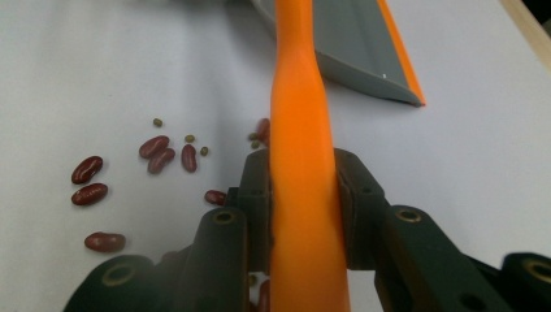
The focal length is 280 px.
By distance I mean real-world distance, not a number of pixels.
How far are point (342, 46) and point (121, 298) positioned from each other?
23.2 centimetres

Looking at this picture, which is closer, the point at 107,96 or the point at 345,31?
the point at 107,96

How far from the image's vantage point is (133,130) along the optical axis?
15.9 centimetres

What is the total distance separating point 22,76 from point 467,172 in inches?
11.36

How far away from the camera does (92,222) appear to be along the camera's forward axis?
132 mm

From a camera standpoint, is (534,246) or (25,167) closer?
(25,167)

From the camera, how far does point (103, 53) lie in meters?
0.18

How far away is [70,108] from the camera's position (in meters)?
0.16

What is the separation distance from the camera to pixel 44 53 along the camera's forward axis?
171 millimetres

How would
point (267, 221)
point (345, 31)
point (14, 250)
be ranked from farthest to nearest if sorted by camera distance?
point (345, 31) > point (14, 250) > point (267, 221)

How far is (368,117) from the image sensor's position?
20.4cm

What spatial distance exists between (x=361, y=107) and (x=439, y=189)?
3.01 inches

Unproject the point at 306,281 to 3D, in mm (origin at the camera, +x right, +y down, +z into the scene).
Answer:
(8, 31, 71)

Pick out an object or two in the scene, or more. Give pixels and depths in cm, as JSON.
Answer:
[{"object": "orange brush", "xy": [299, 130], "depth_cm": 8.0}]

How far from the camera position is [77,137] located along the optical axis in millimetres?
150

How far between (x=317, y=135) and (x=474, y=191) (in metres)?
0.17

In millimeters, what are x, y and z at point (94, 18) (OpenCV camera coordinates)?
(-124, -95, 193)

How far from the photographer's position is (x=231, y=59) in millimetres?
203
